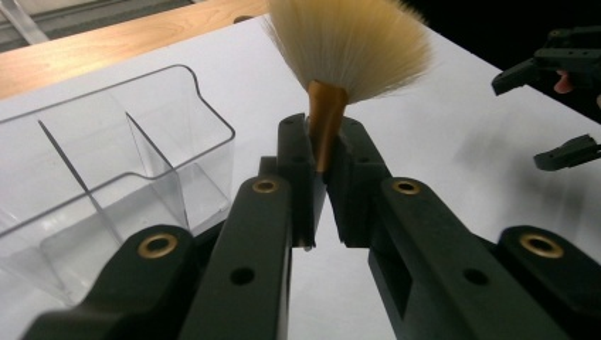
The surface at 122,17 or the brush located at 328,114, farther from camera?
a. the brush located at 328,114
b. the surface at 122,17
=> b
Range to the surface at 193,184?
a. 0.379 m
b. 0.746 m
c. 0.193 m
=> c
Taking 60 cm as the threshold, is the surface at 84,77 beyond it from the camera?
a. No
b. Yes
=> a
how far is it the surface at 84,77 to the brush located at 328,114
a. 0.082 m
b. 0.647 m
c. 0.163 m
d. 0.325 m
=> d
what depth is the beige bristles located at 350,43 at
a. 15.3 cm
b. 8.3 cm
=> b
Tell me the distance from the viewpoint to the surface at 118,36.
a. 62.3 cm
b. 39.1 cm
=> b
